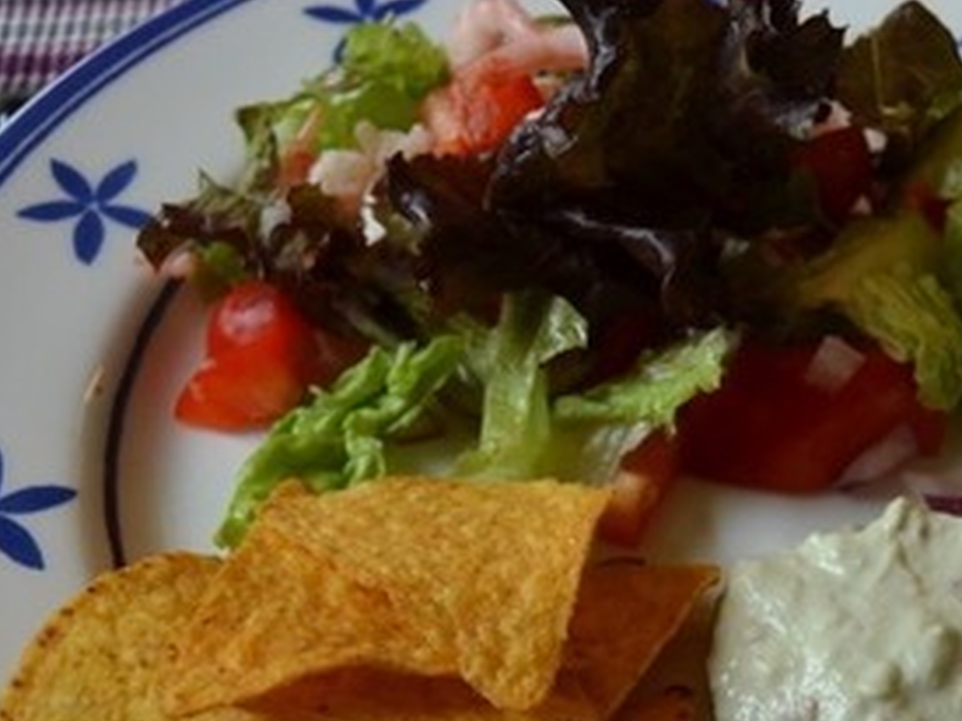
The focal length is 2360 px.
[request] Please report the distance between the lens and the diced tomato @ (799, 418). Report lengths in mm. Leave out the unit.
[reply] 407
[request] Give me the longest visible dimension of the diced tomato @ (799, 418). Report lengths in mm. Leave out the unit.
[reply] 44
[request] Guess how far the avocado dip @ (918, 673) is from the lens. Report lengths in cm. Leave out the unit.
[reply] 35.9
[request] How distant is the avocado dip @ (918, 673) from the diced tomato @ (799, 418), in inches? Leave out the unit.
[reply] 2.5
